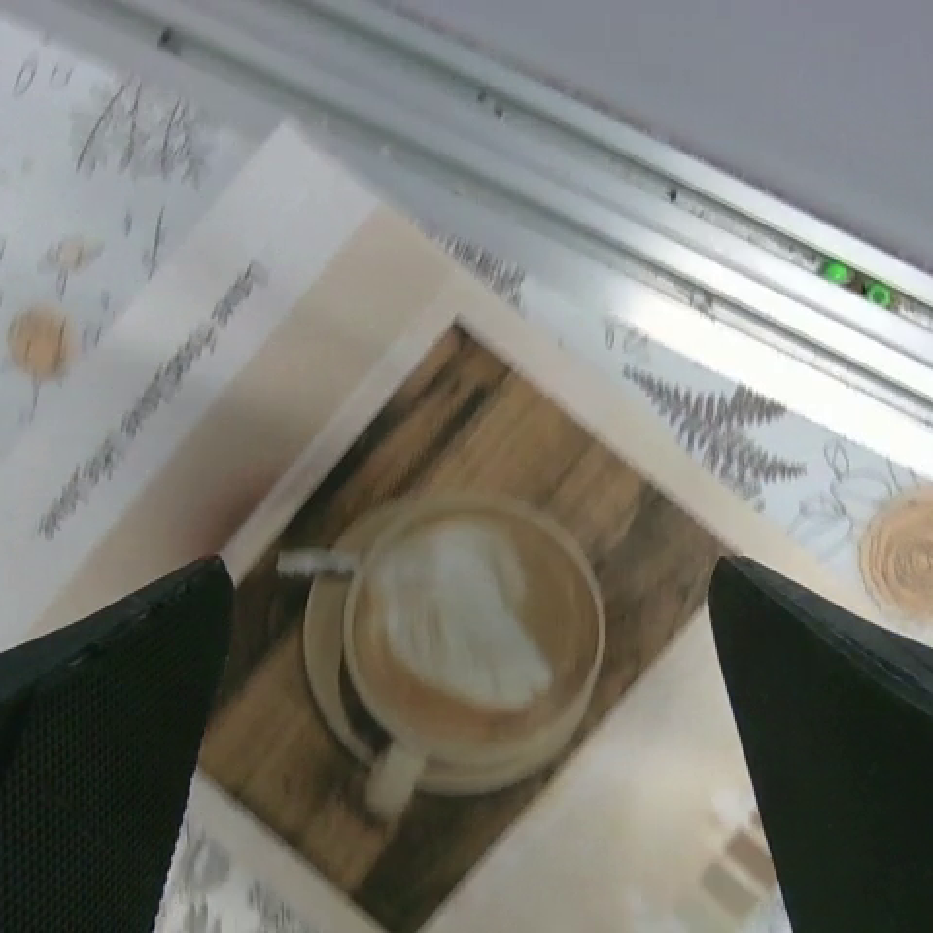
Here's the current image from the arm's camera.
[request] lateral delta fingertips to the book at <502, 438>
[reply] Right 0.7 centimeters
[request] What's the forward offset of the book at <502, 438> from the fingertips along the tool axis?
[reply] Approximately 6.1 centimeters
